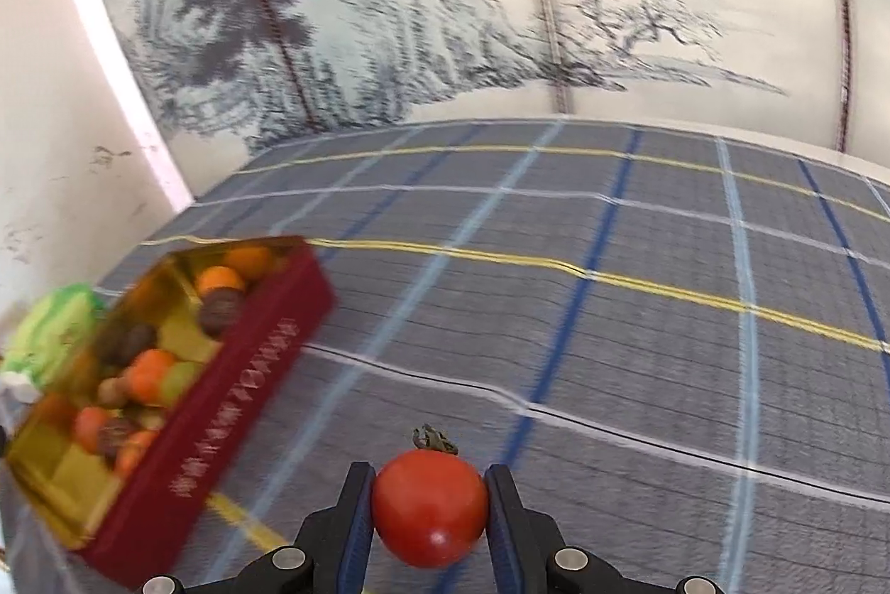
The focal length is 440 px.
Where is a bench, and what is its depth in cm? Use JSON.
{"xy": [710, 342], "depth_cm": 19.7}
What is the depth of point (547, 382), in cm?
20.6
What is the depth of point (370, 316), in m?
0.276
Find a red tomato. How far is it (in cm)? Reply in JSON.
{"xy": [429, 509], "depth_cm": 10.1}
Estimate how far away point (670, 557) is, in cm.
13.3
